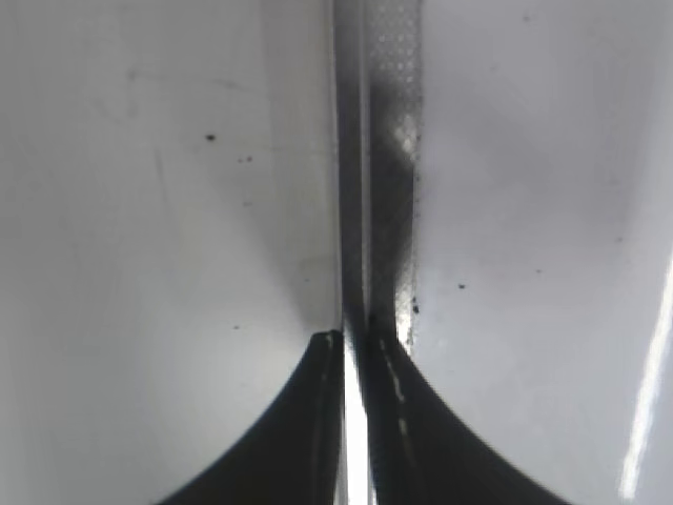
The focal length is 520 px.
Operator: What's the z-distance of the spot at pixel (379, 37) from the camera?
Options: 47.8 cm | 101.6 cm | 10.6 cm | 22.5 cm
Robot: 10.6 cm
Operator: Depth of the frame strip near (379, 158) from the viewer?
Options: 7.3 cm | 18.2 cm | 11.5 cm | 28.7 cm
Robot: 11.5 cm
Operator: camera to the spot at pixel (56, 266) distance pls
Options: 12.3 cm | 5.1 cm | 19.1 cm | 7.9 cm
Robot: 12.3 cm
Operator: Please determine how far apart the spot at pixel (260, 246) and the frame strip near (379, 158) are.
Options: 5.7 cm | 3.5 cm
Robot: 3.5 cm
